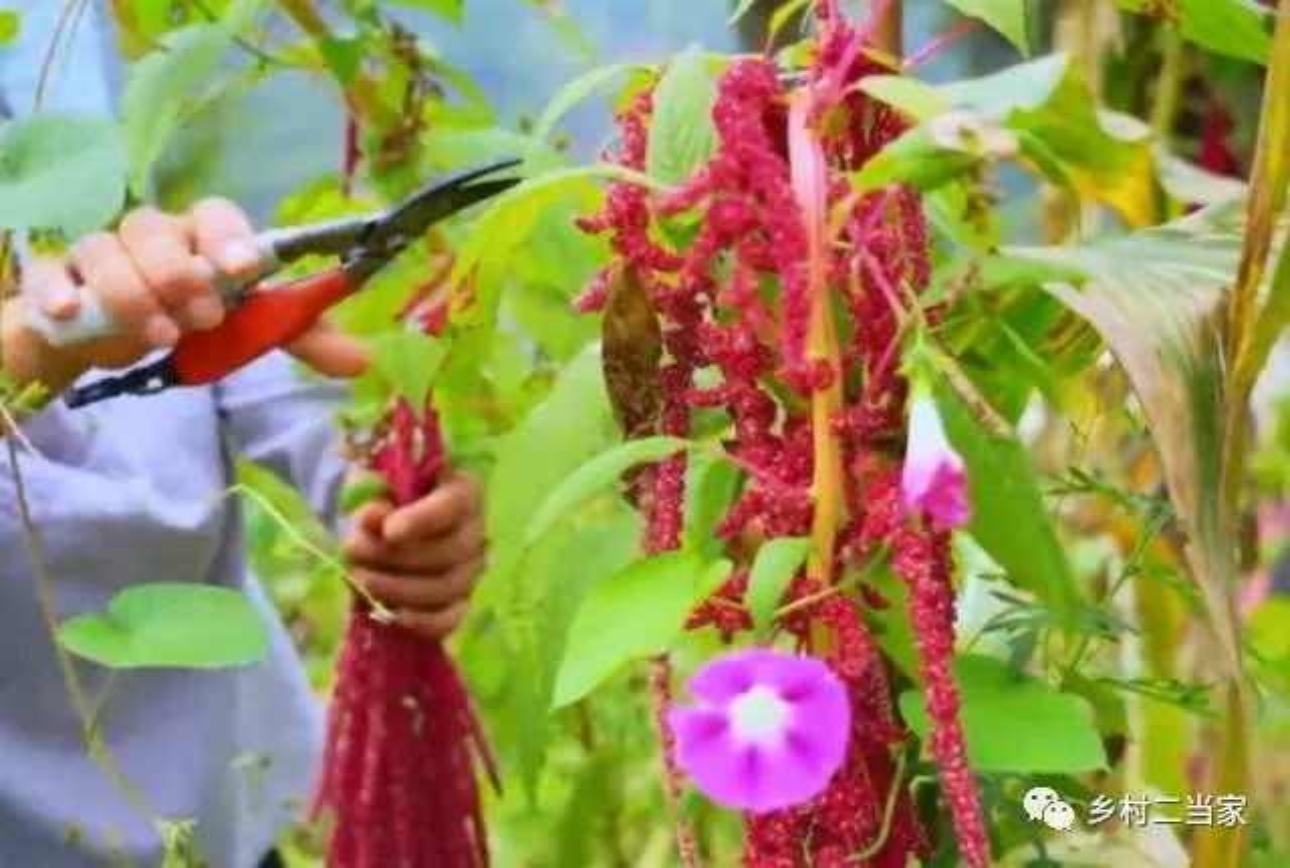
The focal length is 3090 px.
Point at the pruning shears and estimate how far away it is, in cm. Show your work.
Pixel: (279, 301)
Edge pixels: (65, 393), (512, 176)
Size in the image = √((512 - 65)² + (393 - 176)²) = 497 px
True size ≈ 22.4 cm
Depth = focal length · true size / size in the image = 3090 · 22.4 / 497 = 139.3 cm
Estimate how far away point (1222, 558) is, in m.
1.147
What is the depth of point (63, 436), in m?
1.793
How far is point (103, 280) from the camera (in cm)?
134.2
